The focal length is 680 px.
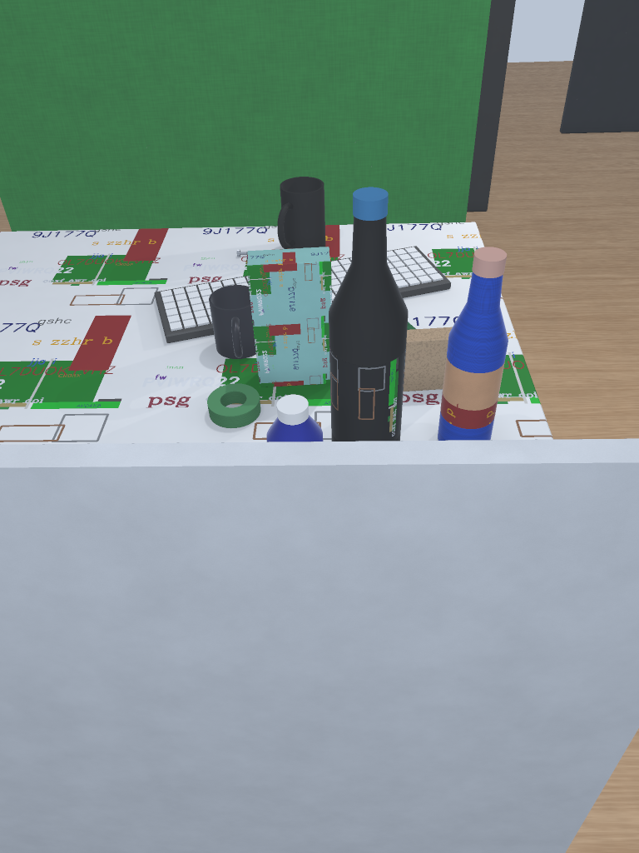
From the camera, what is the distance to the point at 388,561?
0.45 metres

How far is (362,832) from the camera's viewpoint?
2.496ft

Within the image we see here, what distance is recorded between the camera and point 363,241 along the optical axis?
0.59 metres

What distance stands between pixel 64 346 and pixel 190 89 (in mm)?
575

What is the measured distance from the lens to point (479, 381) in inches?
27.52

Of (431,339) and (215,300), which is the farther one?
(215,300)

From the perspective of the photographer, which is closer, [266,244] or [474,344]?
[474,344]

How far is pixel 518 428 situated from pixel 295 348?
28.3cm

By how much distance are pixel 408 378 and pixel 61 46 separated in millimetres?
888

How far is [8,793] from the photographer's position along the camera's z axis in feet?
2.32

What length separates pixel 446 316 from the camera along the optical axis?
990 millimetres

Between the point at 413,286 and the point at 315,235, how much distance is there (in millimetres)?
198

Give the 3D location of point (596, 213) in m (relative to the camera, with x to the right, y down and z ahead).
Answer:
(1.173, -0.899, 2.886)

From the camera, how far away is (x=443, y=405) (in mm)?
748

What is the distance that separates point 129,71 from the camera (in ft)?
3.97

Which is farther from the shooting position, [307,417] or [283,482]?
[307,417]

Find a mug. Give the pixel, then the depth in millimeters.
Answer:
(233, 321), 869 millimeters

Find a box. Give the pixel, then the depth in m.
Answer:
(425, 358), 0.827 m

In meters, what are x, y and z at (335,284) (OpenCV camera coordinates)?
(0.025, -0.215, 1.035)
